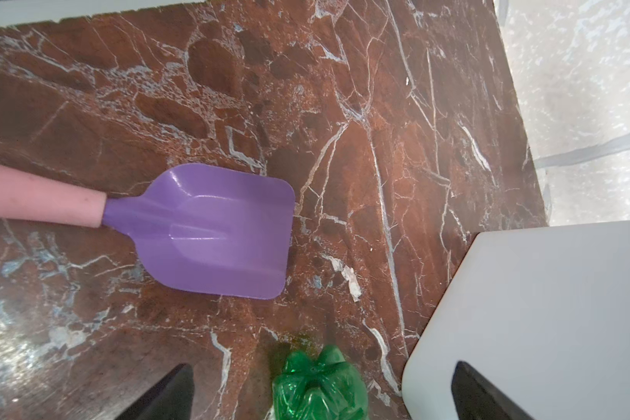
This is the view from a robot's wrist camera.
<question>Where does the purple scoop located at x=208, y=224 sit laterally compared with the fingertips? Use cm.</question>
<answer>Left by 6.8 cm</answer>
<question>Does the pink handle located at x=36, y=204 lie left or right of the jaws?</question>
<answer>Left</answer>
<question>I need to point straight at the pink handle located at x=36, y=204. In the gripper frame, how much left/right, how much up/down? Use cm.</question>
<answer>Left by 12.4 cm, then up by 4.6 cm</answer>
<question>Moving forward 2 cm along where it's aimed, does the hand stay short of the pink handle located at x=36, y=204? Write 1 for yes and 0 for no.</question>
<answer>1</answer>
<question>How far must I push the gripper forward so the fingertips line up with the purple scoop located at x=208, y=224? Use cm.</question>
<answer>8.5 cm</answer>
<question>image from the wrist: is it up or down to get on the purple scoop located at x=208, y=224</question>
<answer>Up</answer>
